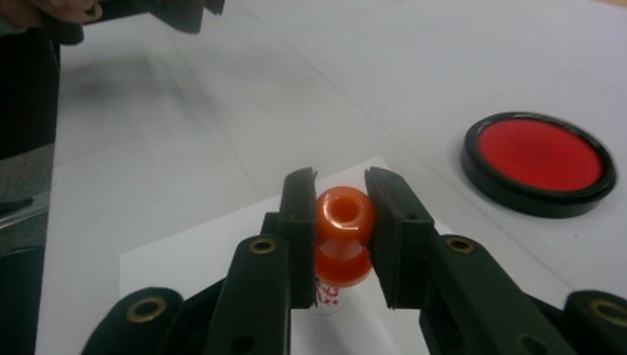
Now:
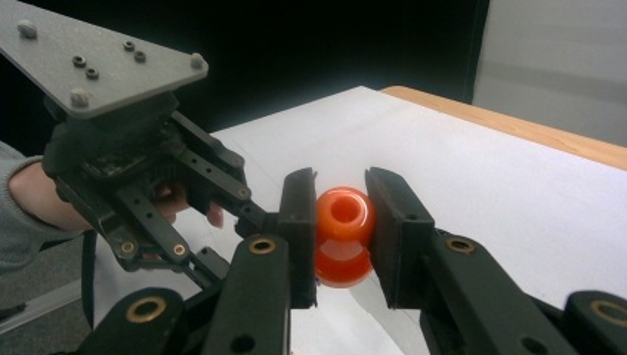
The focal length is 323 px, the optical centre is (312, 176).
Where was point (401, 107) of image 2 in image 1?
out of view
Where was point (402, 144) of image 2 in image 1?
[473, 17]
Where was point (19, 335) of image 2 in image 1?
[31, 225]
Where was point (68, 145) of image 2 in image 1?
out of view
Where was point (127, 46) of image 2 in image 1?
out of view
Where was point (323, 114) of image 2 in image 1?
out of view
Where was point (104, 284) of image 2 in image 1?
[66, 167]
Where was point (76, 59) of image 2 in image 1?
out of view
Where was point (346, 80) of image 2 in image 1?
out of view
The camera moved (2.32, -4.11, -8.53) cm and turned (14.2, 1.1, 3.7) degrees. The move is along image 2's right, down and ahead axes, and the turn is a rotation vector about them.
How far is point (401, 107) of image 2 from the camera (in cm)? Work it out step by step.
Same point in image 1: out of view, so can't triangulate
Depth ≈ 54.1 cm
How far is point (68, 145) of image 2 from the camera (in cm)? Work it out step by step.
Same point in image 1: out of view, so can't triangulate
Depth ≈ 15.5 cm
